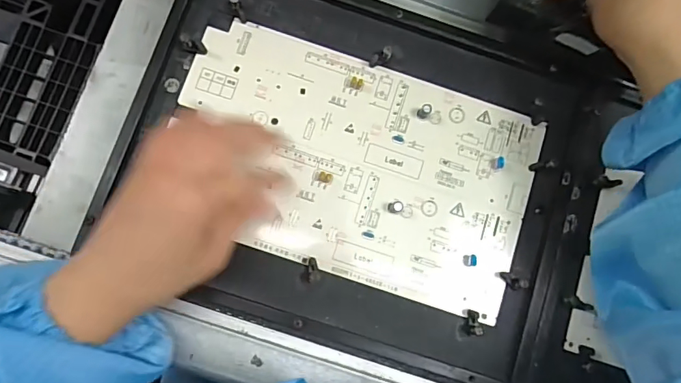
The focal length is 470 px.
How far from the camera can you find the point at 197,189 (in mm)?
279

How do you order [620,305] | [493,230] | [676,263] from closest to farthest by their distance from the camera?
[676,263] < [620,305] < [493,230]

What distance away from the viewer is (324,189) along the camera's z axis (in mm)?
378

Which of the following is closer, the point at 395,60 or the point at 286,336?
the point at 286,336

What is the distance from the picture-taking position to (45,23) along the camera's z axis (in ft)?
3.106

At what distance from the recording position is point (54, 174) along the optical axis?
465 millimetres

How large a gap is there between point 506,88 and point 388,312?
8.29 inches

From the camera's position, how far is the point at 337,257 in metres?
0.370

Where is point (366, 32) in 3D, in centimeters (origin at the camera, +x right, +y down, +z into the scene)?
(2.1, -13.1, 39.6)

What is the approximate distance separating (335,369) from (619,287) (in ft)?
0.691

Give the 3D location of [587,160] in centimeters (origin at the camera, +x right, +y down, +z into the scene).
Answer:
(19.9, -2.5, 38.8)

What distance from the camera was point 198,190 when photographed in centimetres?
27.9

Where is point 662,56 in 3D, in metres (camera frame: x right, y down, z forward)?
(0.191, -0.080, 0.287)

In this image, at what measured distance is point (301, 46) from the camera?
1.286 ft

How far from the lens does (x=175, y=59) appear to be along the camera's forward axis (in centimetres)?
38.3

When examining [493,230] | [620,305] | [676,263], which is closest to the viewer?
[676,263]

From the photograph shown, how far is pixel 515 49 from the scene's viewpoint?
40.0 cm

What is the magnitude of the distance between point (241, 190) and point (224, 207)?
17mm

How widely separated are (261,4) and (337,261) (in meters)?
0.220

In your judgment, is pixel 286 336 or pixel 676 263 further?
pixel 286 336

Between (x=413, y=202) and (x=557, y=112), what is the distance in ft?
0.471

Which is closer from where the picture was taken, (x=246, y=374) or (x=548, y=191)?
(x=246, y=374)

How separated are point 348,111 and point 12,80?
0.872 metres
